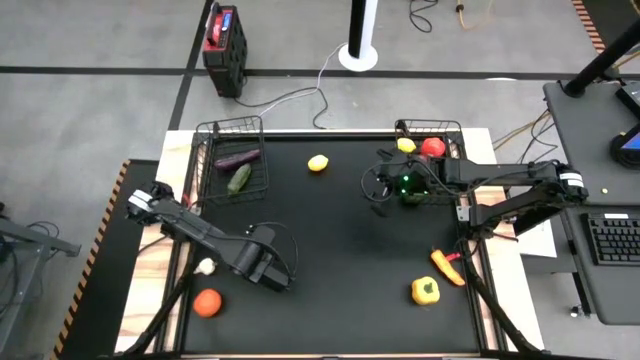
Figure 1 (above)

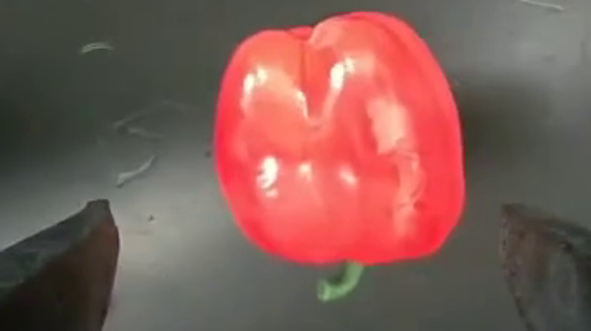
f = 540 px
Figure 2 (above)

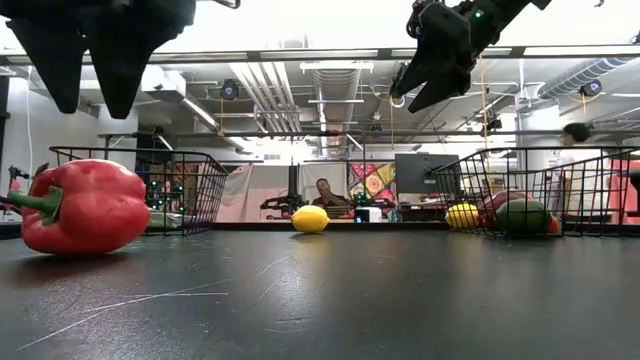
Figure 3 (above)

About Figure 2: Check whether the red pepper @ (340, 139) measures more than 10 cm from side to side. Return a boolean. false
